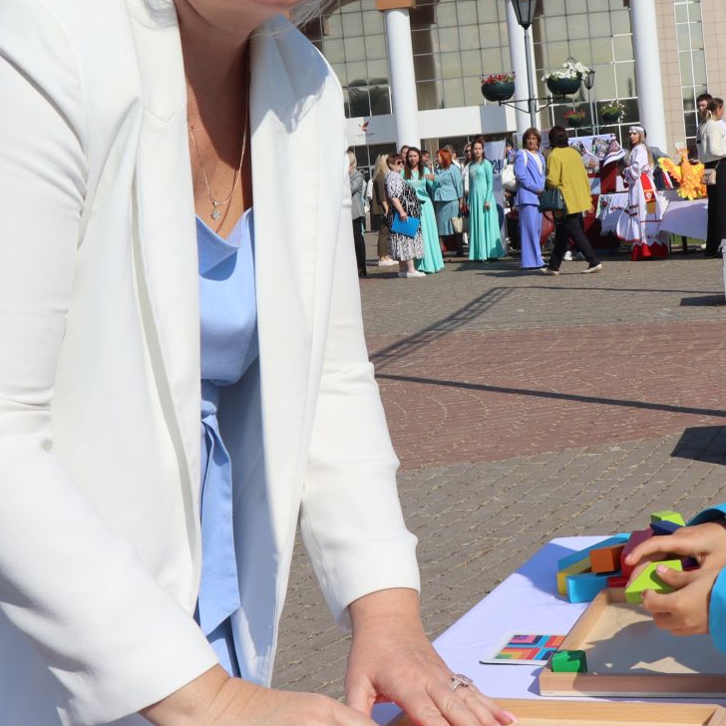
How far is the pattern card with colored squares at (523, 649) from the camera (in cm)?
200.8
